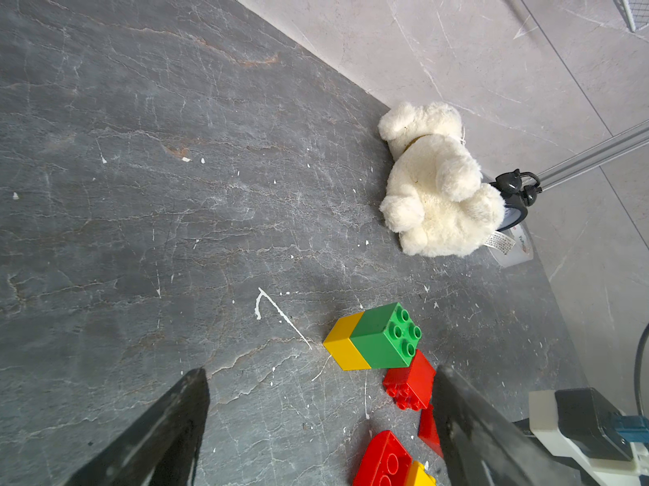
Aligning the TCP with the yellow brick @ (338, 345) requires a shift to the right.
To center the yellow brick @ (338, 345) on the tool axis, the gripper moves 1.6 cm to the right and 10.3 cm down.
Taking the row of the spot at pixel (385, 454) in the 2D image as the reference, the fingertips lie above it.
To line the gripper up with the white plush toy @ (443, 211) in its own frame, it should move 16.0 cm to the right and 4.8 cm down.
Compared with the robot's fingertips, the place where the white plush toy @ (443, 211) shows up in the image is higher.
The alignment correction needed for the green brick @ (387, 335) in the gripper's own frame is 4.9 cm to the right and 6.4 cm down.
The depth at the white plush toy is 35.1 cm.
